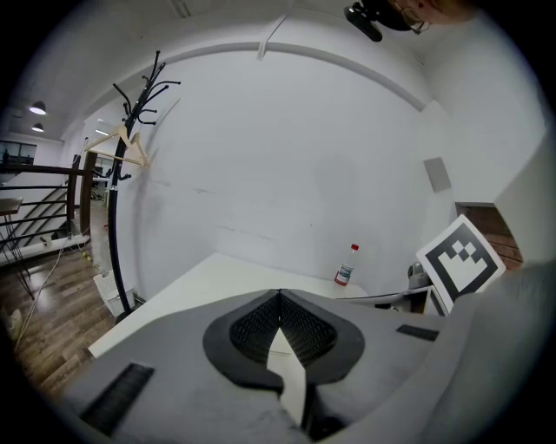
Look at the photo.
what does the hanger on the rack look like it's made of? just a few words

light-coloured wood

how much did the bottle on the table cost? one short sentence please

i can't tell what the bottle cost from a photo.

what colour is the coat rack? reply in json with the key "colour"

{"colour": "black"}

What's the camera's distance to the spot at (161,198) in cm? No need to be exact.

64

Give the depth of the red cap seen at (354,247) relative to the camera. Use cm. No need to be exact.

54

